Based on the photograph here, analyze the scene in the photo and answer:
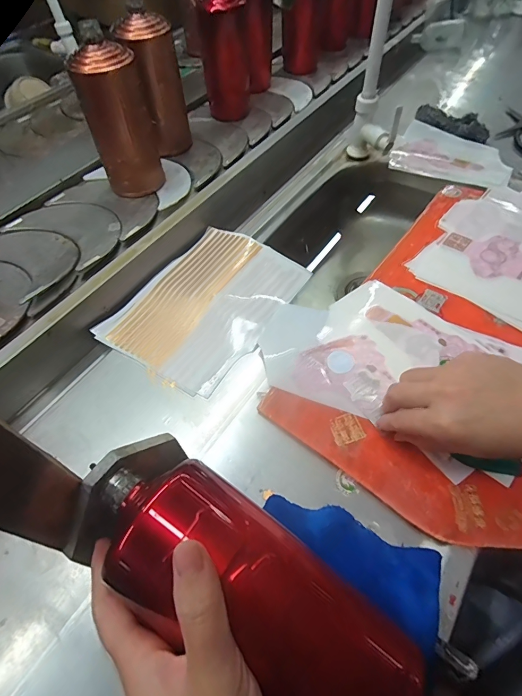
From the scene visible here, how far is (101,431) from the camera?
0.396 meters

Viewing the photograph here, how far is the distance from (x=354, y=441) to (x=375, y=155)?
540 mm

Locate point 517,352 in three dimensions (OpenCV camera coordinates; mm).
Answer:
(271, 5, 406)

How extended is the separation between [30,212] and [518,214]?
2.280 ft

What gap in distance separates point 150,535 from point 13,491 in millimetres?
75

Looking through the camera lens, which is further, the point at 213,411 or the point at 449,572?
the point at 213,411

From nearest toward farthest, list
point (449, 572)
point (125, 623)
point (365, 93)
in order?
point (125, 623), point (449, 572), point (365, 93)

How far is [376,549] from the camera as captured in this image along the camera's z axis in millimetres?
282

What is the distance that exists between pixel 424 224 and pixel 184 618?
56.4cm

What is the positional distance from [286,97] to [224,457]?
28.31 inches

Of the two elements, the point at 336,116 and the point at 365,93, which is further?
the point at 336,116

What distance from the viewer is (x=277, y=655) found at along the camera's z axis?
0.633 ft

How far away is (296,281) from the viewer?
0.515 meters

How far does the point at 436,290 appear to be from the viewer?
472mm

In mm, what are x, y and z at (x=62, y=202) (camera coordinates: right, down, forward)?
(-297, -218, 582)

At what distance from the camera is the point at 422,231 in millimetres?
551

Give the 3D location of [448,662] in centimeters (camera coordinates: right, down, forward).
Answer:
(12.0, 20.1, 24.5)

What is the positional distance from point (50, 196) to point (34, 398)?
1.118ft

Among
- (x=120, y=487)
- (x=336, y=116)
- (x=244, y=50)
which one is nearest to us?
(x=120, y=487)

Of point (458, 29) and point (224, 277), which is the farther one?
point (458, 29)

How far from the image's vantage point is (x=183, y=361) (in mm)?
450

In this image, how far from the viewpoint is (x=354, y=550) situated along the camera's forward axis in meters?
0.273

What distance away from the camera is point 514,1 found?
1010mm
